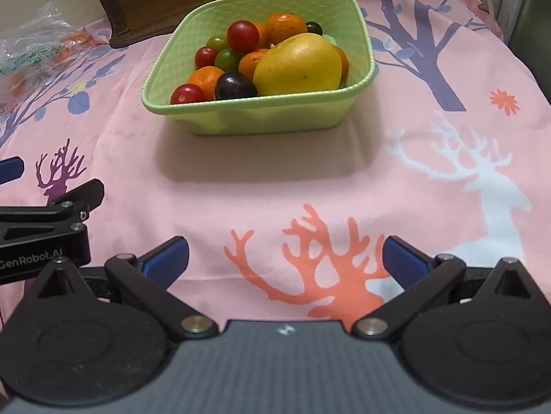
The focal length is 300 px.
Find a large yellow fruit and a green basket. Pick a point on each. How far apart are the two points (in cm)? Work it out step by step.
Large yellow fruit: pixel (305, 62), depth ≈ 18.3 cm
Green basket: pixel (334, 8), depth ≈ 26.7 cm
Gap across the image ≈ 10.1 cm
Depth gap = 26.7 − 18.3 = 8.4 cm
Straight-line distance = √(gap across the image² + depth gap²) = √(10.1² + 8.4²) = 13.1 cm
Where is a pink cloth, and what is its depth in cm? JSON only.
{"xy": [451, 156], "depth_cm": 19.4}
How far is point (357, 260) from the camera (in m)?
0.168
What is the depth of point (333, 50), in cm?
18.9
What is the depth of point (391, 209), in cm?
17.9
